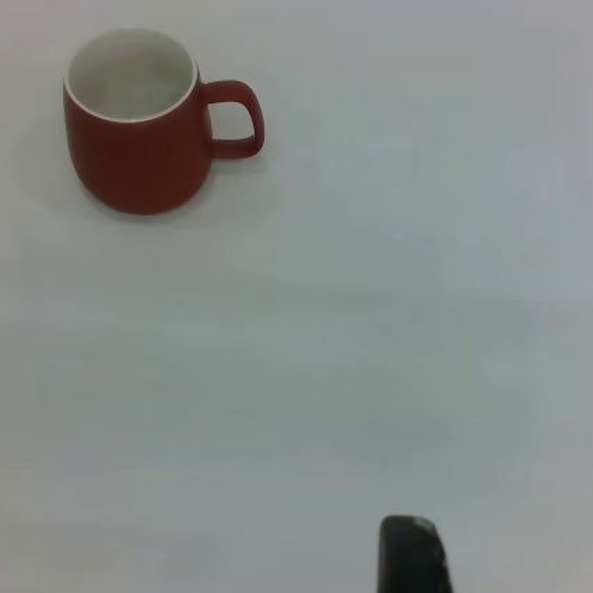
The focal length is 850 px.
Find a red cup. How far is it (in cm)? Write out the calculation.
Position in the image: (140, 126)
Edges: (98, 36), (201, 185)
Size in the image = sqrt((201 - 98)**2 + (185 - 36)**2) = 181 px
Physical size ~ 11.1 cm
Depth = focal length * physical size / size in the image = 850 * 11.1 / 181 = 52.1 cm
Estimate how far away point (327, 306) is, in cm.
54.8
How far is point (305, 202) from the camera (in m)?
0.59
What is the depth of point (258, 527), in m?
0.48
